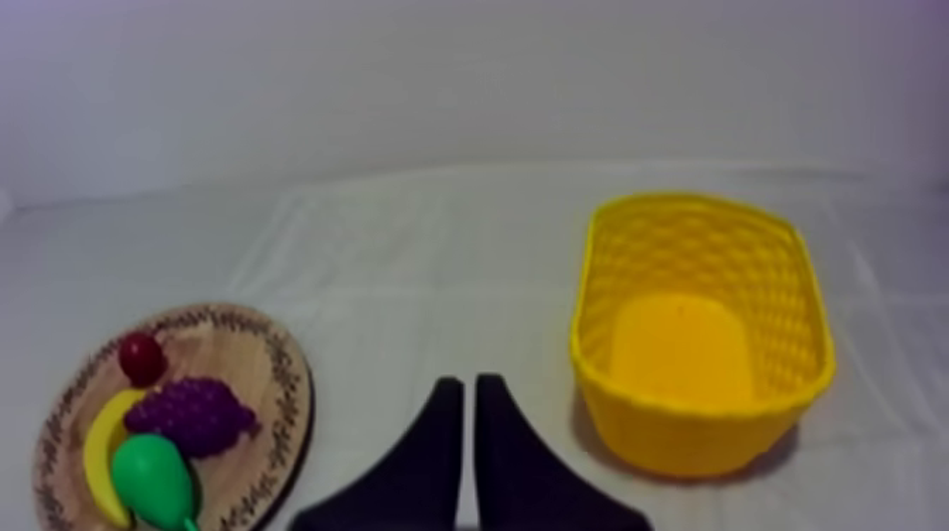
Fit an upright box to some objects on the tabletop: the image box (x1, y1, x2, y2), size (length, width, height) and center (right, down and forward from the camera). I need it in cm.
yellow woven basket: [571, 193, 835, 477], [21.8, 18.1, 10.5], [16.6, 5.1, 38.7] cm

